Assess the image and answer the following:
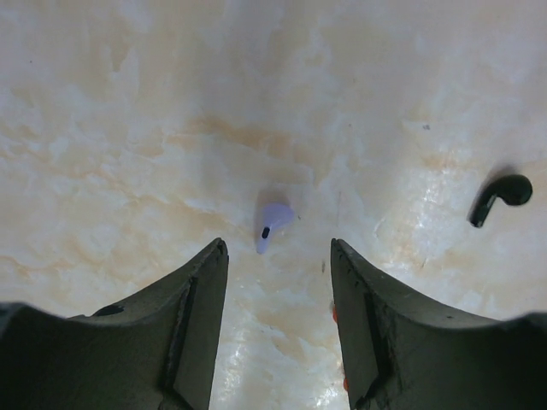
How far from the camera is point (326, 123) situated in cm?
16.0

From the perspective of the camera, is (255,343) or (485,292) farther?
(255,343)

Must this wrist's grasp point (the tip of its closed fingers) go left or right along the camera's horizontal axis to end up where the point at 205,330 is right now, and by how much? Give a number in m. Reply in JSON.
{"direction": "left", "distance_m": 0.024}

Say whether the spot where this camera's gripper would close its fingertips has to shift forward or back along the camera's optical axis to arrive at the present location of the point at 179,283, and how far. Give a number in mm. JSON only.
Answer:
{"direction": "back", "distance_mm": 54}

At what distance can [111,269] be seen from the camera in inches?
8.04

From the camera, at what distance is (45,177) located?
0.601ft

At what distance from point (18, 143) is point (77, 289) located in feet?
0.313

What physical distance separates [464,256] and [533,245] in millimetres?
35

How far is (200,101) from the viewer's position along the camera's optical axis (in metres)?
0.161

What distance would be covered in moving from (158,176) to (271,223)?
0.214 feet

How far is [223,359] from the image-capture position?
226mm

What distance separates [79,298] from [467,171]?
0.792 feet

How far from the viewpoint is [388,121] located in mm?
158

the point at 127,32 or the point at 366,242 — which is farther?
the point at 366,242

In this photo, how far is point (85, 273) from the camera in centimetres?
20.7

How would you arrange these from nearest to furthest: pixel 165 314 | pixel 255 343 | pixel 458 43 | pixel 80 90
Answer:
pixel 165 314, pixel 458 43, pixel 80 90, pixel 255 343

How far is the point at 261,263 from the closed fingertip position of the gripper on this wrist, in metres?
0.048

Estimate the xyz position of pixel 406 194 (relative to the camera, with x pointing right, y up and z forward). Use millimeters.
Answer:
(66, 6, 171)

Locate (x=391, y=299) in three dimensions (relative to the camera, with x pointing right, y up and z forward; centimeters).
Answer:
(2.8, -2.3, 8.2)

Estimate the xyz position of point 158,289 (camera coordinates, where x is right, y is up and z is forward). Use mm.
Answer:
(-33, -23, 91)

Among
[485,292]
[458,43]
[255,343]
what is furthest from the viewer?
[255,343]

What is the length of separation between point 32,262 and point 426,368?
23.5cm

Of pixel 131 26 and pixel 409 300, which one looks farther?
pixel 131 26

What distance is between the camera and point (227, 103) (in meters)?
0.160

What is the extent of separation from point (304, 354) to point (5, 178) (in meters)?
0.207

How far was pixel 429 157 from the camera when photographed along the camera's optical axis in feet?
0.533

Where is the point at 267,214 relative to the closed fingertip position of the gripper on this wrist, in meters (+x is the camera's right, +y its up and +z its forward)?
(-0.006, 0.014, 0.031)
